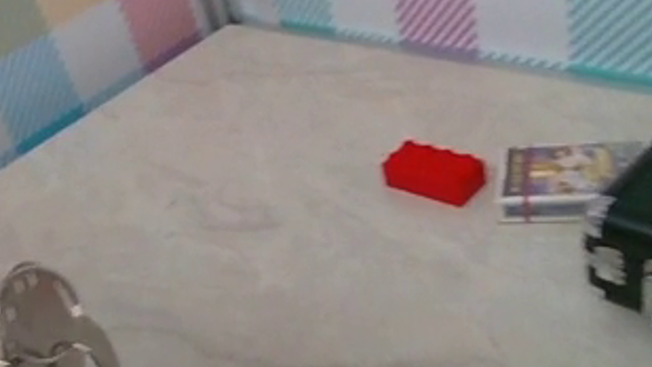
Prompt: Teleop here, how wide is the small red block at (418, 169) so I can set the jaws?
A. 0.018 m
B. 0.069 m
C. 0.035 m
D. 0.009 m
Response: C

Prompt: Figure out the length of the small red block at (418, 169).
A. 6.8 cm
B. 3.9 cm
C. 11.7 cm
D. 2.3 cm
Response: A

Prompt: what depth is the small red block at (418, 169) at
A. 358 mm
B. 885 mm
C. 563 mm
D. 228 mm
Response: C

